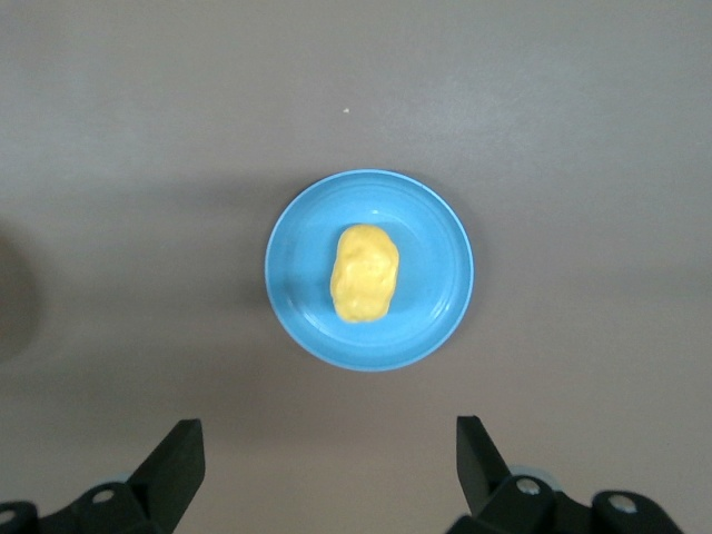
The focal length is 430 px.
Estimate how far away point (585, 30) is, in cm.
35.7
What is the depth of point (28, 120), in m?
0.419
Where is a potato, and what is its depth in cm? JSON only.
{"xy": [366, 273], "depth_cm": 37.2}
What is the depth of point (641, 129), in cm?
37.2
